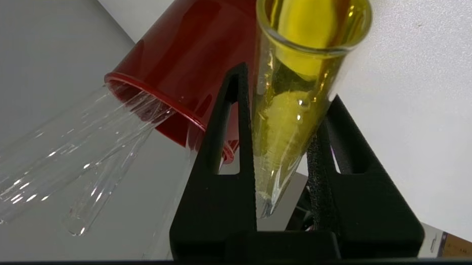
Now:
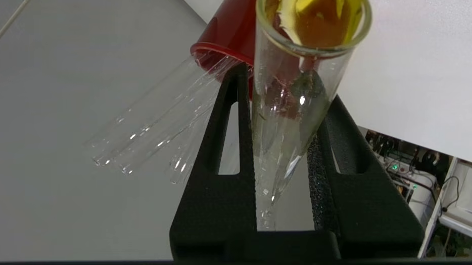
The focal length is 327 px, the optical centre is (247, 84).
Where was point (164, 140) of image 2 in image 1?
[84, 178]
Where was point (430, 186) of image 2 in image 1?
hidden
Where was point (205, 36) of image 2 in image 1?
[124, 64]
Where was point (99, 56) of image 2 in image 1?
[13, 78]
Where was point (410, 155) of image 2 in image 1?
hidden
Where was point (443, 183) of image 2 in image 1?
hidden
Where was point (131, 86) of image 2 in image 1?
[49, 115]
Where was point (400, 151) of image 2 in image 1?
hidden
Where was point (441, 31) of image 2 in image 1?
[372, 82]
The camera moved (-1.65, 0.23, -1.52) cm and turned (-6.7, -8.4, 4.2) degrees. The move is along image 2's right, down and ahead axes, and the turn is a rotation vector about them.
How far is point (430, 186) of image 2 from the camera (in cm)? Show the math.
In image 1: hidden, so can't triangulate
Depth ≈ 230.9 cm
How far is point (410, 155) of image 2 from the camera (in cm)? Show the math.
In image 1: hidden, so can't triangulate
Depth ≈ 242.1 cm
